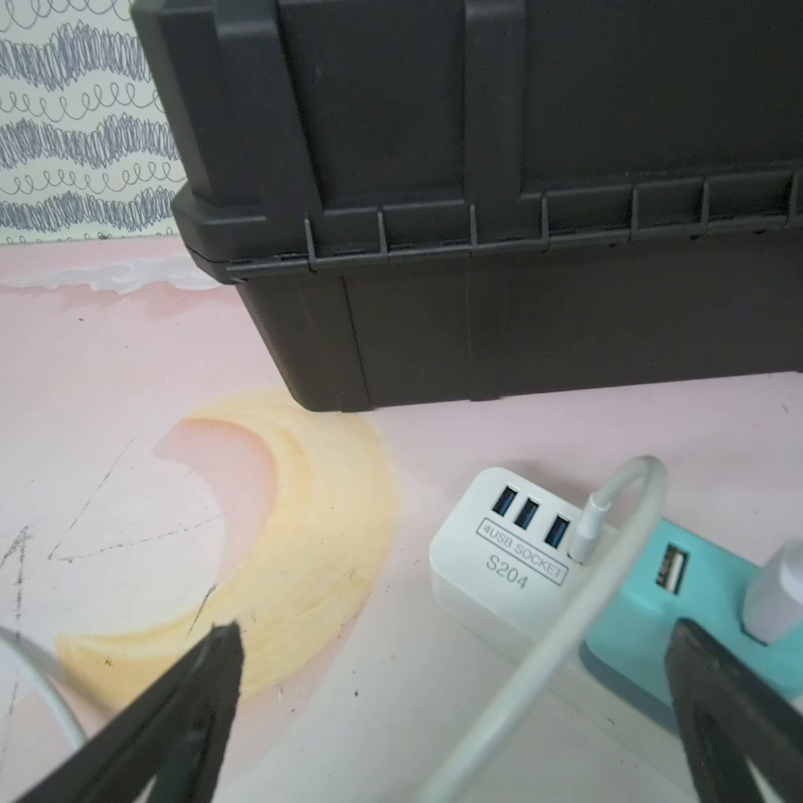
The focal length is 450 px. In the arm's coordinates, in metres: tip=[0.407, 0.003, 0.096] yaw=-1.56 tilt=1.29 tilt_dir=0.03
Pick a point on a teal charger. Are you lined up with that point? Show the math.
Teal charger: pixel (688, 581)
Where the gripper would land if lowered vertically: (460, 743)
Offset right in the picture: about 0.054 m
Offset up in the picture: about 0.013 m
Picture right, in the arm's axes = (cos(yaw), sin(yaw)) = (cos(-1.56), sin(-1.56)) = (0.011, -1.000)
Picture up, in the arm's axes = (-sin(yaw), cos(yaw)) = (1.000, 0.011)
Move = offset right * picture right + offset up * picture up = 0.054 * (0.011, -1.000) + 0.013 * (1.000, 0.011) = (0.014, -0.054) m
Target = tip + move = (0.407, 0.003) + (0.014, -0.054) = (0.421, -0.051) m
Length of the move = sqrt(0.014^2 + (-0.054)^2) = 0.056 m
Lined up (within 0.02 m)? 0.056 >= 0.02, so no
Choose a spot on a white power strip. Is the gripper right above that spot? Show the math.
White power strip: pixel (505, 575)
Where the gripper would land if lowered vertically: (460, 743)
Offset right in the picture: about 0.016 m
Offset up in the picture: about 0.039 m
Picture right, in the arm's axes = (cos(yaw), sin(yaw)) = (cos(-1.56), sin(-1.56)) = (0.011, -1.000)
Picture up, in the arm's axes = (-sin(yaw), cos(yaw)) = (1.000, 0.011)
Move = offset right * picture right + offset up * picture up = 0.016 * (0.011, -1.000) + 0.039 * (1.000, 0.011) = (0.039, -0.016) m
Target = tip + move = (0.407, 0.003) + (0.039, -0.016) = (0.446, -0.013) m
Length of the move = sqrt(0.039^2 + (-0.016)^2) = 0.042 m
Lined up (within 0.02 m)? 0.042 >= 0.02, so no
